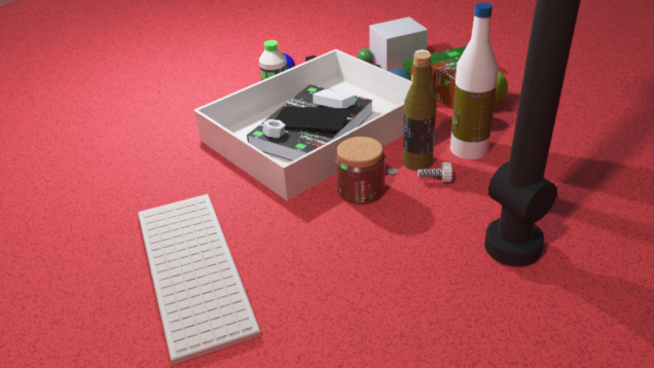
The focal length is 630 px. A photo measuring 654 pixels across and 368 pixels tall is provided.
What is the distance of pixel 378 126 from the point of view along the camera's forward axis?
4.166ft

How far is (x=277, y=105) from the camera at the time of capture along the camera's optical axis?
57.61 inches

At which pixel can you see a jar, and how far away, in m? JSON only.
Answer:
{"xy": [360, 170], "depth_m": 1.110}

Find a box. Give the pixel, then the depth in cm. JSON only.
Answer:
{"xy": [443, 83], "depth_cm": 140.7}

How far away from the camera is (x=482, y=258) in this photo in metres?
1.03

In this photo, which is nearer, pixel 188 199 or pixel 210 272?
pixel 210 272

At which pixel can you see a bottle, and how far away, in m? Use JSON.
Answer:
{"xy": [475, 90], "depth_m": 1.164}

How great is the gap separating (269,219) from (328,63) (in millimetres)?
534

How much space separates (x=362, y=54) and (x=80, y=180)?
74.0cm

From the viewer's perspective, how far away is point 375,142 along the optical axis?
114.7 cm

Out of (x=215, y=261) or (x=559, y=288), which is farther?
(x=215, y=261)

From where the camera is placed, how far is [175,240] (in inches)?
42.41

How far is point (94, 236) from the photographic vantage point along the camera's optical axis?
1.12 meters

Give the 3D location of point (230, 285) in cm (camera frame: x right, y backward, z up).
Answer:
(-15.0, -98.5, -15.8)

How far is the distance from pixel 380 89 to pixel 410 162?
290 millimetres

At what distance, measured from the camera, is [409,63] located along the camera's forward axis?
152.9 centimetres

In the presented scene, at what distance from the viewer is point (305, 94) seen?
143.2cm

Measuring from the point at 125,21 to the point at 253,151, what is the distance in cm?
98.7

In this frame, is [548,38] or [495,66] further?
[495,66]

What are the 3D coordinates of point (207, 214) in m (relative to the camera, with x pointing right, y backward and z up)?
(-0.215, -1.131, -0.054)
